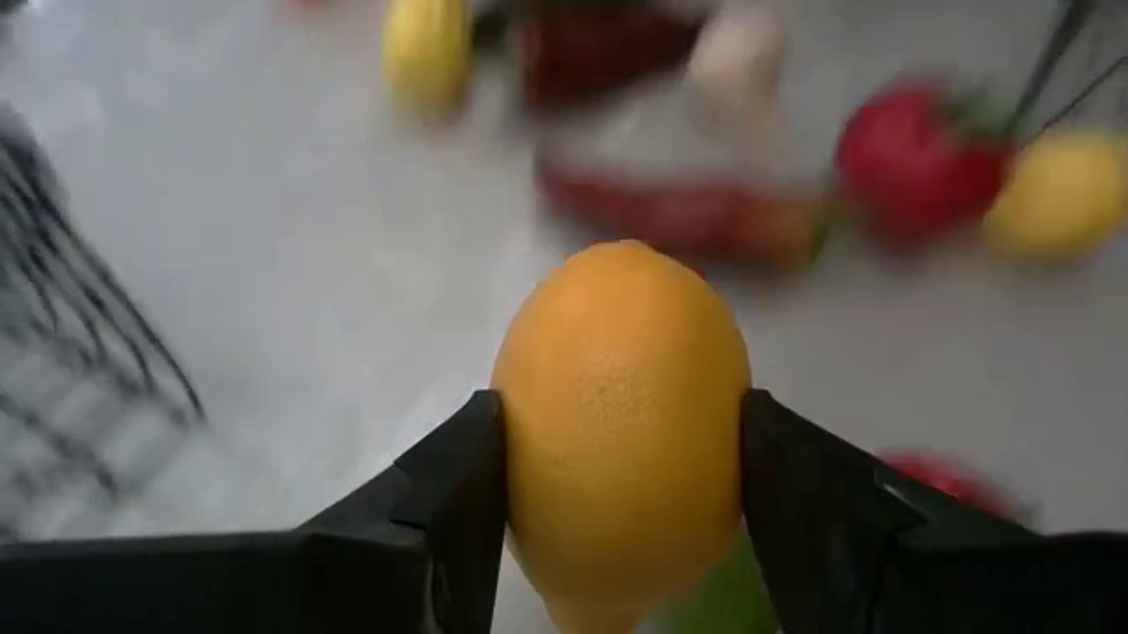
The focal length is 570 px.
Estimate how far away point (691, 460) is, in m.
0.089
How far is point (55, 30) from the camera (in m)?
0.336
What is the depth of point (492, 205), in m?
0.298
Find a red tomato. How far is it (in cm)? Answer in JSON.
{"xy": [922, 169], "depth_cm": 25.3}
